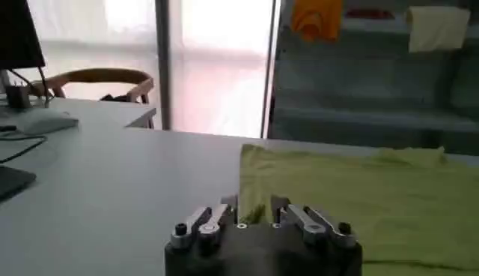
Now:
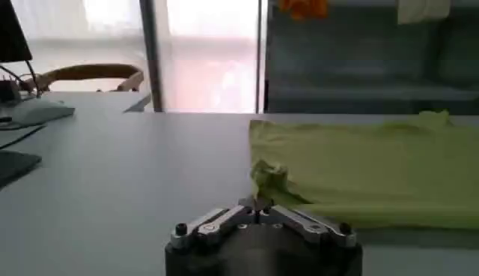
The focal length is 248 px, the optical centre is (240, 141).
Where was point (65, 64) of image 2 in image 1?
[80, 66]
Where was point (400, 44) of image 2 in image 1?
[411, 70]
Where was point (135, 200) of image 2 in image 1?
[120, 232]
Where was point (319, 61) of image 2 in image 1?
[328, 81]
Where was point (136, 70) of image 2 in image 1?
[147, 77]
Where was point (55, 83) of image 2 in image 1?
[68, 85]
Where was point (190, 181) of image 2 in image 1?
[178, 215]
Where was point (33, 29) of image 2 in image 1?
[53, 31]
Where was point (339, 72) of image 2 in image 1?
[348, 93]
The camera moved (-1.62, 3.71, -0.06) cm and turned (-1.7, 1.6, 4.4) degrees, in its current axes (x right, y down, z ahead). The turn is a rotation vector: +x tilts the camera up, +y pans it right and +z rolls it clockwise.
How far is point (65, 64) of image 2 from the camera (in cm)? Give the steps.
Same point in image 1: (80, 66)
Lens distortion: small
Corrected for the turn = (80, 66) rotated by (1.7, -1.6, -4.4) degrees = (63, 70)
Disparity in y = 70 - 64 = 6 px, too small to triangulate
Depth ≈ 169.2 cm
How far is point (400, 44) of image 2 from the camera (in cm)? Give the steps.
Same point in image 1: (411, 70)
Lens distortion: small
Corrected for the turn = (411, 70) rotated by (1.7, -1.6, -4.4) degrees = (396, 51)
Disparity in y = 51 - 44 = 7 px, too small to triangulate
Depth ≈ 133.1 cm
